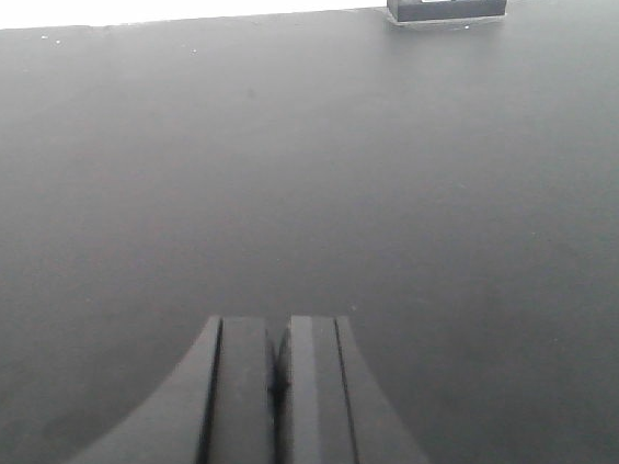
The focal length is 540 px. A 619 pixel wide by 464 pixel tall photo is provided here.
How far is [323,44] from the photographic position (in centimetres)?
70.2

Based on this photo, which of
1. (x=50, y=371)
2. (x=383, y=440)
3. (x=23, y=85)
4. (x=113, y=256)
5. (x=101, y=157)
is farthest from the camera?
(x=23, y=85)

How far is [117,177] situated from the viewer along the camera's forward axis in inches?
17.63

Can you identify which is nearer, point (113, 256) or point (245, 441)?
point (245, 441)

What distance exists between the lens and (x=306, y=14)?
80.3cm

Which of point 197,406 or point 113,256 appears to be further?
point 113,256

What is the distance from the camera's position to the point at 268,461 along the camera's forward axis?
0.079 m

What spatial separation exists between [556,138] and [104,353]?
388mm

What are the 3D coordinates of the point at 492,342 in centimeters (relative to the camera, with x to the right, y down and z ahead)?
(9.2, 5.6, 28.0)

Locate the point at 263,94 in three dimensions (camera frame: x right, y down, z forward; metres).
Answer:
(-0.050, -0.149, 0.582)

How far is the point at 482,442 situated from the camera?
0.255 metres

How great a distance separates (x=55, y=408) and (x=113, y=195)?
193 millimetres

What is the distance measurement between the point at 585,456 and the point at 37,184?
1.374ft

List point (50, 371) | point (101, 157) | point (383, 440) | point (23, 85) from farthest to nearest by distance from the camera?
point (23, 85) → point (101, 157) → point (50, 371) → point (383, 440)

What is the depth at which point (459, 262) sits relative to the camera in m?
0.337

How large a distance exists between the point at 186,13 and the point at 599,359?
74.9 centimetres

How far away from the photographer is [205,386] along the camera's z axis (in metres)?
0.089

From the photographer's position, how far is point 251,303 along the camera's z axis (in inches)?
13.68

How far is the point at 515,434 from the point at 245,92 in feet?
1.461

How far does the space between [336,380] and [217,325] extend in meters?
0.029

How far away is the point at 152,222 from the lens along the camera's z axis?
388 mm

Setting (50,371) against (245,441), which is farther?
(50,371)

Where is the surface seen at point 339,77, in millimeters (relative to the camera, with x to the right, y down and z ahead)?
(33, -173, 605)
